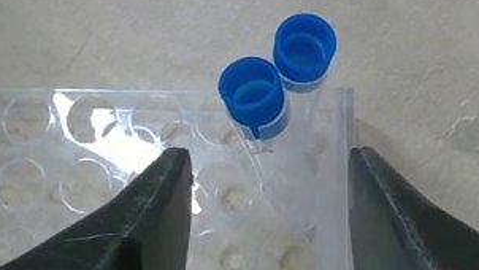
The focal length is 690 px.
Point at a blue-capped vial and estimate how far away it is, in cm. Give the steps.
Pixel: (251, 88)
Edges: (227, 111), (282, 86)
Size in the image = √((282 - 227)² + (111 - 86)²) = 60 px
Physical size ≈ 1.2 cm
Depth = focal length × physical size / size in the image = 690 × 1.2 / 60 = 13.8 cm
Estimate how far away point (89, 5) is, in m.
0.241
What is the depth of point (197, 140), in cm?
22.7
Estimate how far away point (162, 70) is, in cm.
23.4
